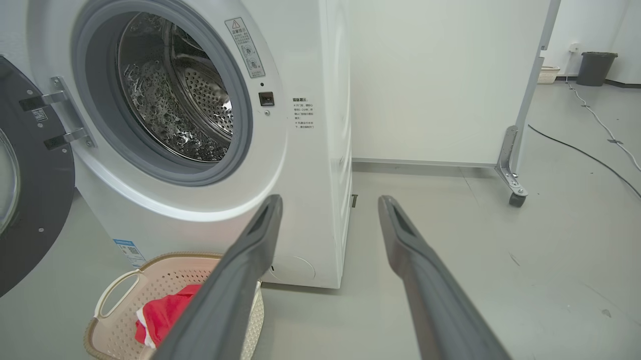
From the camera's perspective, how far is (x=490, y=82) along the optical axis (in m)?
0.783

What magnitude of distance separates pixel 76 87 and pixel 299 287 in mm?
610

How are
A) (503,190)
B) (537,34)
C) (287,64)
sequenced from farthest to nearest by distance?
(503,190) → (537,34) → (287,64)

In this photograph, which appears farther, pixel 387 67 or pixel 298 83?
pixel 387 67

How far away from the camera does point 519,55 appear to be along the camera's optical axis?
0.721 meters

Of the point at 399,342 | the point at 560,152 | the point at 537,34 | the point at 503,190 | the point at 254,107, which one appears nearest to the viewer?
the point at 254,107

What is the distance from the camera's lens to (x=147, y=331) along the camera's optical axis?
43.1 centimetres

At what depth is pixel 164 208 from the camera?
1.754 feet

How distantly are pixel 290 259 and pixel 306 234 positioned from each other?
0.296 ft

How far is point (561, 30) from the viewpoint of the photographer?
224.2 centimetres

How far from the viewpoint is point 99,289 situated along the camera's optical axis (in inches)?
26.01

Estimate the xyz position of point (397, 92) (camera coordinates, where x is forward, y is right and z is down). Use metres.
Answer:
(0.862, 0.279, -0.368)

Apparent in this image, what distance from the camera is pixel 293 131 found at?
0.375m

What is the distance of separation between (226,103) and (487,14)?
83.0cm

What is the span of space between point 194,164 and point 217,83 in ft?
1.215

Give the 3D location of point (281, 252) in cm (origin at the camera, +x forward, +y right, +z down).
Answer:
(53.8, -8.2, 12.2)

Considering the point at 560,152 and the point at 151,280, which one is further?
the point at 560,152

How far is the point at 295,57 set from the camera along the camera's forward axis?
320mm

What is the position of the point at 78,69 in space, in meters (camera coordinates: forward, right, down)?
(0.400, -0.409, -0.218)

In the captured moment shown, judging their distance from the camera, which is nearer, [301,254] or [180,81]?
[301,254]

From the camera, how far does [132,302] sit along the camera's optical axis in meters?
0.493

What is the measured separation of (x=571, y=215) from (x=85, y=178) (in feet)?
4.522

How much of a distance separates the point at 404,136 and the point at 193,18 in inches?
31.41
